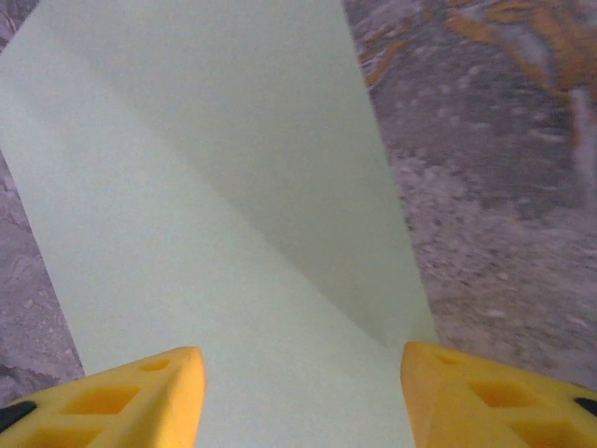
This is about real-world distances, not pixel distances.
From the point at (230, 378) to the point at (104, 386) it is 7.1 cm.
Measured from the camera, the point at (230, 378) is 13.6 cm away.
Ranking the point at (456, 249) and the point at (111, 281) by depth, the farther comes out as the point at (111, 281).
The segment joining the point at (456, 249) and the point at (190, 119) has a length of 8.8 cm.
